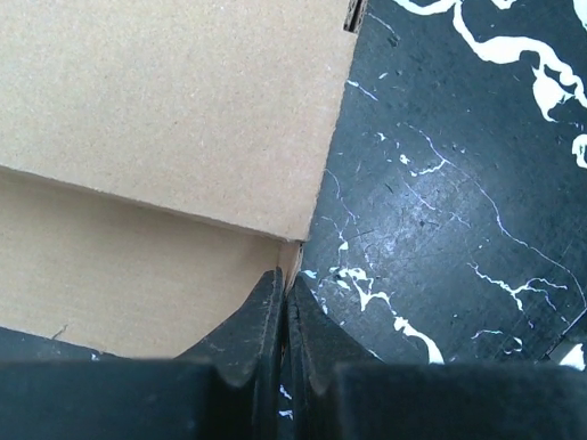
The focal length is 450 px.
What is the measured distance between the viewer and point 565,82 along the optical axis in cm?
19.2

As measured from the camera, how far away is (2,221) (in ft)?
0.556

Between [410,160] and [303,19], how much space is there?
8.5cm

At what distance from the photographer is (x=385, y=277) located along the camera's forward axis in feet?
0.618

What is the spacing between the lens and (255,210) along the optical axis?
0.124 meters

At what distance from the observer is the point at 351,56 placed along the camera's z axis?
0.126 metres

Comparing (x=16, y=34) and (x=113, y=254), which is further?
(x=113, y=254)

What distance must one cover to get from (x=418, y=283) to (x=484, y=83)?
8.9 centimetres

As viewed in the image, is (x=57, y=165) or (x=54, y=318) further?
(x=54, y=318)

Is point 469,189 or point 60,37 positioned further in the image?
point 469,189

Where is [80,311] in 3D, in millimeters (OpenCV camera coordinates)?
(-83, 36, 172)

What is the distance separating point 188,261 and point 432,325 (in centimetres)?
10.5

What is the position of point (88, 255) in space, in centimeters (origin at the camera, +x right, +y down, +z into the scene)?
(-8.0, 1.4, 17.2)

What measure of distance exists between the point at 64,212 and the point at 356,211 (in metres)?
0.116

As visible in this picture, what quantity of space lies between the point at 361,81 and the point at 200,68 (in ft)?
0.283

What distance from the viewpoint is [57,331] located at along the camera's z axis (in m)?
0.173

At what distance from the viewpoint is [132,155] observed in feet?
0.400

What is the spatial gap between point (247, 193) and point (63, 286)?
9.7 centimetres

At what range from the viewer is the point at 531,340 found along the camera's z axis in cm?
19.2

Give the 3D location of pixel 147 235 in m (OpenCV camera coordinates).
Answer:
(-0.057, 0.006, 0.174)

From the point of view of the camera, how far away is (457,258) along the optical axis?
19.0 centimetres
